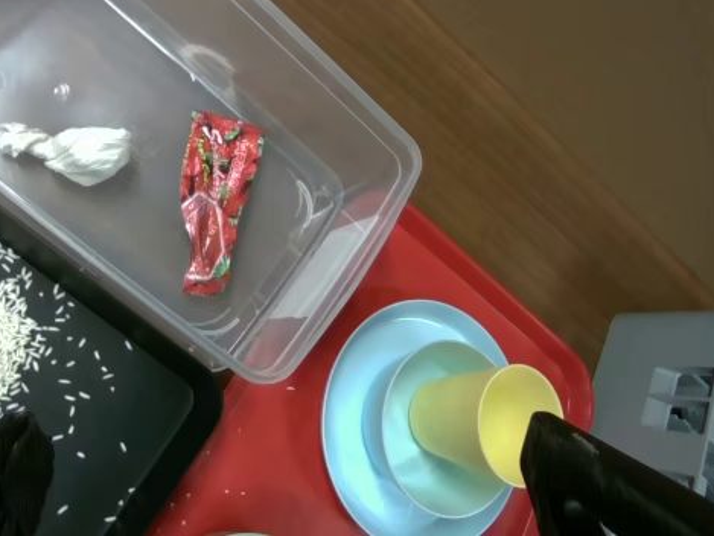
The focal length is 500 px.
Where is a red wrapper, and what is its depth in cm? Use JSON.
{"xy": [223, 153], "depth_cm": 35.8}
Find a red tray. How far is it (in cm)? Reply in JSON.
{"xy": [258, 489], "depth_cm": 33.3}
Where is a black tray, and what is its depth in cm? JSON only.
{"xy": [159, 413], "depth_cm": 31.9}
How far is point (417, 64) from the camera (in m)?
0.478
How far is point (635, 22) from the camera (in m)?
0.621
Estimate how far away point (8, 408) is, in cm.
28.7
